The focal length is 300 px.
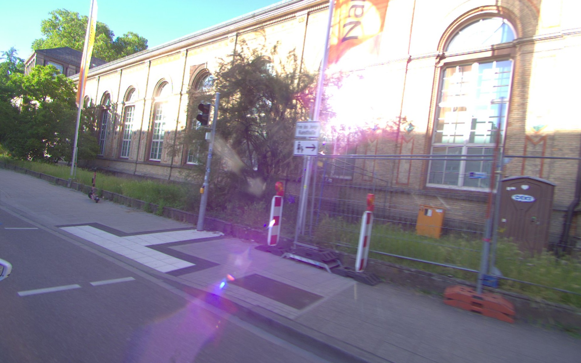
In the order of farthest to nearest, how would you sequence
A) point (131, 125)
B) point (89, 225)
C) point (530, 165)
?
point (131, 125) > point (530, 165) > point (89, 225)

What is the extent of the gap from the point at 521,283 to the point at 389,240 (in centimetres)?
206

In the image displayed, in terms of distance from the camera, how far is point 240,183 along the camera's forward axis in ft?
30.4

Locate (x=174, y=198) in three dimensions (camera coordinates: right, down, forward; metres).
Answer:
(-4.01, 0.29, 10.20)

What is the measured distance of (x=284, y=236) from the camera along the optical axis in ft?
22.9

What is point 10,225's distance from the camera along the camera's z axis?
6.53 metres

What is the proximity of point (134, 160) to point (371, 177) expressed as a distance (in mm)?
19962

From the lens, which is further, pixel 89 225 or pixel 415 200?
pixel 415 200

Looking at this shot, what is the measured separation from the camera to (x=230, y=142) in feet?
33.6

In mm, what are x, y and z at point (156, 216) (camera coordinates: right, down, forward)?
(-4251, 812, 9405)

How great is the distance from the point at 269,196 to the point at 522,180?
681cm

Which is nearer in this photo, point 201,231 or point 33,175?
point 201,231

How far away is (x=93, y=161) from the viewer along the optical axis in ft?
91.9

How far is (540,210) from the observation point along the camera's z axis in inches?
285

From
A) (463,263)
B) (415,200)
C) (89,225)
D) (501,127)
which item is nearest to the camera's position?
(501,127)

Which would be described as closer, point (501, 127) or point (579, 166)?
point (501, 127)

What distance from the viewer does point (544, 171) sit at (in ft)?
27.7

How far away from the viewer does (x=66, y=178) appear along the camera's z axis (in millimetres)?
15454

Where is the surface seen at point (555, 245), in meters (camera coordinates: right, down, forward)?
(7.02, 1.44, 7.96)

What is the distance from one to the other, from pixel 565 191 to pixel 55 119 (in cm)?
2888

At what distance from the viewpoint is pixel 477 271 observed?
485 centimetres

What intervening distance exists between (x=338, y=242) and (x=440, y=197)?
5396 mm

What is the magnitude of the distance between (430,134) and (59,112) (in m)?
24.7
